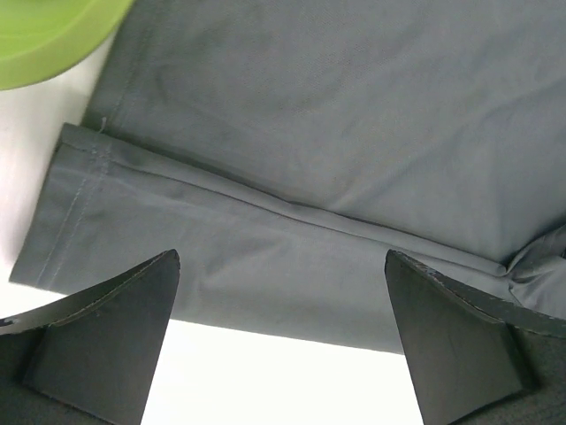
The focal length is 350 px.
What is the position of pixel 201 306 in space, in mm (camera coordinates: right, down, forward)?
(-56, 61, 244)

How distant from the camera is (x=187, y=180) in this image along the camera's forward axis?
21.0 centimetres

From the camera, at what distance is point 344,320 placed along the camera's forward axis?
28.4 cm

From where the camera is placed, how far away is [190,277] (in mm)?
234

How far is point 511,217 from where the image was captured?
0.293 meters

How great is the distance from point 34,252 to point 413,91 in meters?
0.254

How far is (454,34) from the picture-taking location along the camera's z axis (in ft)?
0.739

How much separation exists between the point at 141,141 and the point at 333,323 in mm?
196

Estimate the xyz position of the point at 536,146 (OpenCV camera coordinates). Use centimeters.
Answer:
(20.7, -5.9, 27.9)

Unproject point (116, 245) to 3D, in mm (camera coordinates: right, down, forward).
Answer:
(-101, 16, 213)

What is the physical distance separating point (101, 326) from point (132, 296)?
17mm

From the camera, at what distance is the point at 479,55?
236mm

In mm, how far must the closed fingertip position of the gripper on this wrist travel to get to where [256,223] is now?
86

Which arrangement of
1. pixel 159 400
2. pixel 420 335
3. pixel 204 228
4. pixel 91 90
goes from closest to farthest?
1. pixel 420 335
2. pixel 91 90
3. pixel 204 228
4. pixel 159 400

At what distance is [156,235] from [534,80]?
0.295 m

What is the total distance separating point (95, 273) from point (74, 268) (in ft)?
0.039

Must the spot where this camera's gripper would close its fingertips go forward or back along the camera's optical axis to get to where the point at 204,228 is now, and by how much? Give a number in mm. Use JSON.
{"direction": "forward", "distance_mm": 75}

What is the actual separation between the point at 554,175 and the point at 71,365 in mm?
362

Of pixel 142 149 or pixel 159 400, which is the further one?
pixel 159 400

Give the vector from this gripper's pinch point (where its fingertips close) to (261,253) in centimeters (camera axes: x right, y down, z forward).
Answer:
(-1.2, 0.7, 9.3)

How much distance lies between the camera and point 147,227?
214mm

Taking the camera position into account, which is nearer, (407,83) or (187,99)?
(187,99)

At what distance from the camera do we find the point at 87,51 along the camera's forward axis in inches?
4.29

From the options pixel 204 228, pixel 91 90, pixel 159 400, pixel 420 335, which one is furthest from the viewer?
pixel 159 400

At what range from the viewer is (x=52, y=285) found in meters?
0.210

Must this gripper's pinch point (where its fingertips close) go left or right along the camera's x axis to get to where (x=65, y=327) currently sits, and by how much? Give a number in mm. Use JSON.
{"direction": "left", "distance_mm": 44}
